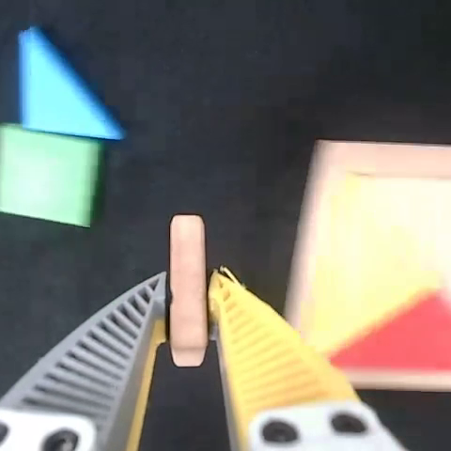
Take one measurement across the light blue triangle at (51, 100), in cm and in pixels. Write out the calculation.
Real size ~ 2.9 cm
Edges: (21, 125), (79, 78)
Size in pixels = sqrt((79 - 21)**2 + (125 - 78)**2) = 75 px
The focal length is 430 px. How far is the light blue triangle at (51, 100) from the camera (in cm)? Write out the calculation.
Distance = focal length * real size / size in pixels = 430 * 2.9 / 75 = 16.6 cm
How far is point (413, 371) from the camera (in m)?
0.21
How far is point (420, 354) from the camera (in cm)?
20.7
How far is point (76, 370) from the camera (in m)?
0.09
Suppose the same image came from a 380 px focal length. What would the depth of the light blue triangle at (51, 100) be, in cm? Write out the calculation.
Distance = focal length * real size / size in pixels = 380 * 2.9 / 75 = 14.7 cm
